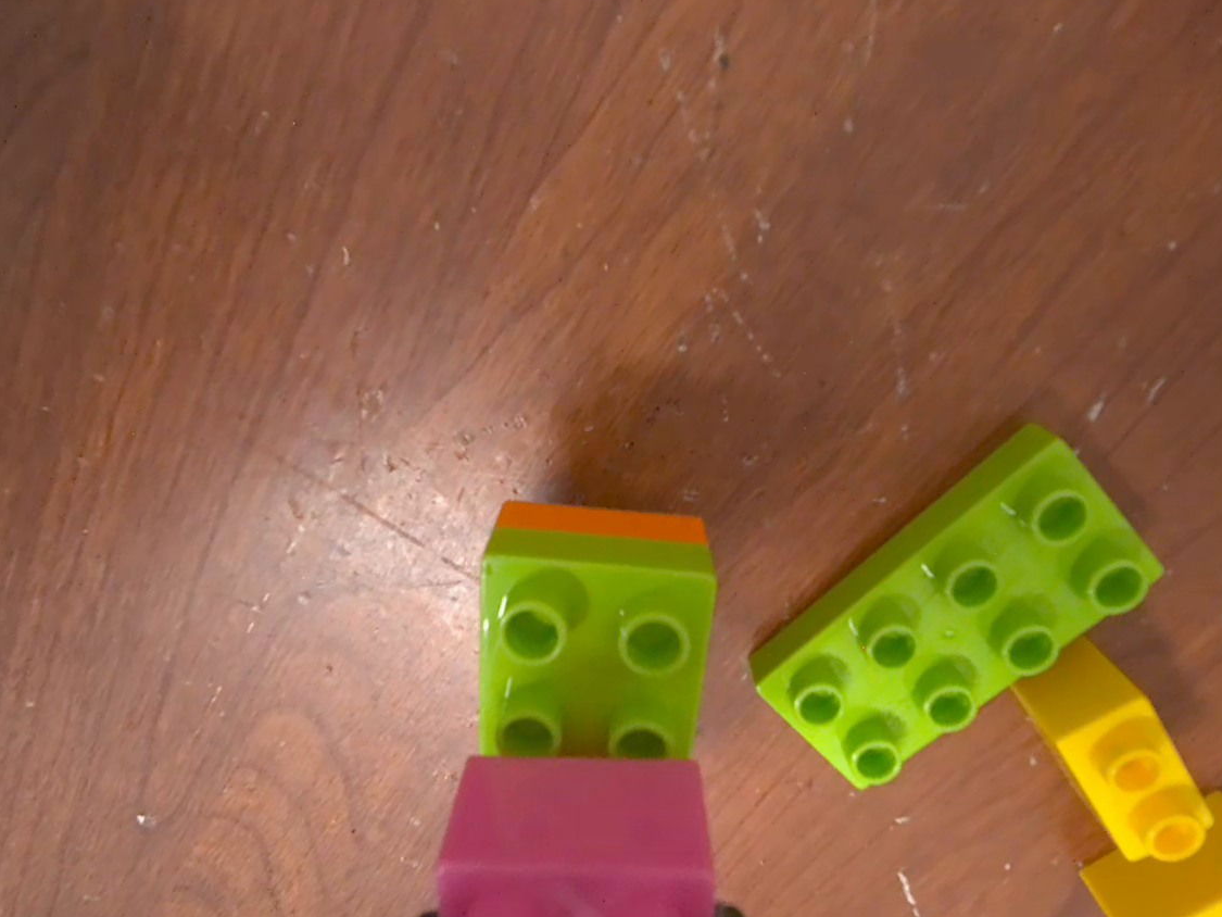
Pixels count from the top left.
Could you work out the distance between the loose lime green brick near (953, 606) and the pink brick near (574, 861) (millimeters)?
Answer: Looks like 80 millimeters.
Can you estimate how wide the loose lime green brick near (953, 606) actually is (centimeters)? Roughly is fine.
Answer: 3 centimeters
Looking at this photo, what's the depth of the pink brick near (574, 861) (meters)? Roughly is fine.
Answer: 0.08 meters or so.
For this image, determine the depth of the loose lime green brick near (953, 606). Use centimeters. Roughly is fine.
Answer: Looks like 12 centimeters.
